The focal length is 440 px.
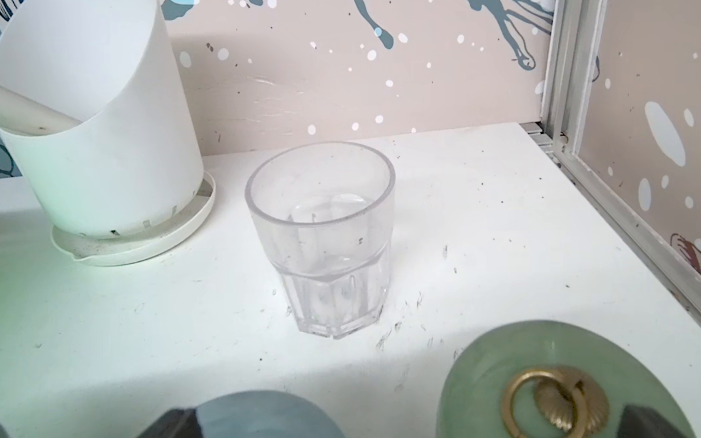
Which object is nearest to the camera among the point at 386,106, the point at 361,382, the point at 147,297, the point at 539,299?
the point at 361,382

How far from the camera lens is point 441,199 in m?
0.38

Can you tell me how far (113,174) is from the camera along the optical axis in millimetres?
311

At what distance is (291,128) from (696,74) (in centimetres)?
40.5

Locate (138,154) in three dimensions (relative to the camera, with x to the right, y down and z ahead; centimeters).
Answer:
(-14.0, -4.2, 31.3)

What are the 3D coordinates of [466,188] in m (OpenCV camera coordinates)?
(0.108, -0.026, 0.390)

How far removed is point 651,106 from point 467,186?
19.2cm

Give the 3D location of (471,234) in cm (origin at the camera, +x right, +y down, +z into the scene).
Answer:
(9.7, 1.0, 34.2)

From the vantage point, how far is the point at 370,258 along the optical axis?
24.8 cm

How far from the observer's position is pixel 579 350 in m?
0.15

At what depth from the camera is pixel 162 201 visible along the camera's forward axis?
34.1 cm

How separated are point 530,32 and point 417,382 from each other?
1.386 feet

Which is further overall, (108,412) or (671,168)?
(671,168)

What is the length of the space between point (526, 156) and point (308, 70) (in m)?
0.26

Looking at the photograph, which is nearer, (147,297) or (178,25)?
(147,297)

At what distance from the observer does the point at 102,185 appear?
0.31m

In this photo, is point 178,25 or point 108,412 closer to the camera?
point 108,412

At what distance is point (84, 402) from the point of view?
0.871ft

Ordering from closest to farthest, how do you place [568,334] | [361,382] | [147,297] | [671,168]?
[568,334], [361,382], [147,297], [671,168]

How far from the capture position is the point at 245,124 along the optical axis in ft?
1.68

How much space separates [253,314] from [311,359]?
0.06 m

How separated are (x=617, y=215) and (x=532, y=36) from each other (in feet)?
0.75

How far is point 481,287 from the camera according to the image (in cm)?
29.7
